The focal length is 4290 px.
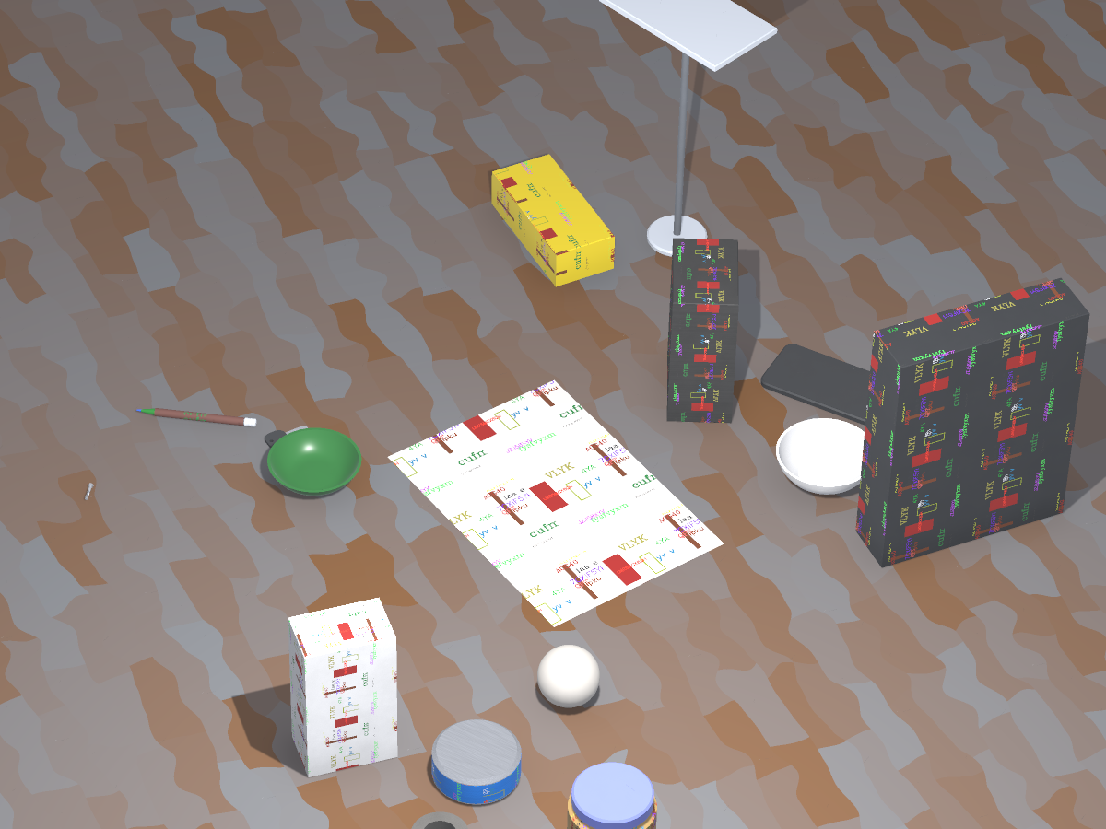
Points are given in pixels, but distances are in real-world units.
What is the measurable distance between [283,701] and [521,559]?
0.304 m

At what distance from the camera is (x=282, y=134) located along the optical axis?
15.739 ft

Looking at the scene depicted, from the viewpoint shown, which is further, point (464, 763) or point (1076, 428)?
point (1076, 428)

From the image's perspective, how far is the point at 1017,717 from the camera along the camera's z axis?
4158 mm

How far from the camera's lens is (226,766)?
13.424ft

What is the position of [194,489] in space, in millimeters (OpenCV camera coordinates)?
(-366, 77, 4372)

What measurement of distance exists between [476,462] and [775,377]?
1.109 ft

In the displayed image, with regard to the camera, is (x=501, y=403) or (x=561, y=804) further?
(x=501, y=403)

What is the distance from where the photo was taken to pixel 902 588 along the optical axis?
14.061ft

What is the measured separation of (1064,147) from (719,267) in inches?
23.50

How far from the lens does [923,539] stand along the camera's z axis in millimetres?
4304

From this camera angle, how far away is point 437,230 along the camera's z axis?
4.680m

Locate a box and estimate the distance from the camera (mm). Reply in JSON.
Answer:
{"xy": [970, 421], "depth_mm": 4216}

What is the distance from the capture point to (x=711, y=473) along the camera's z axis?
440.3 cm

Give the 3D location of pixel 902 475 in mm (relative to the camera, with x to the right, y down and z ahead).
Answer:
(345, 60, 4226)

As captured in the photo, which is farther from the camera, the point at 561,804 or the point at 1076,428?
the point at 1076,428

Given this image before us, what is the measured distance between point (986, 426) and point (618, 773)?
58.7cm

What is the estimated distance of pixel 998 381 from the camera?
4.195m
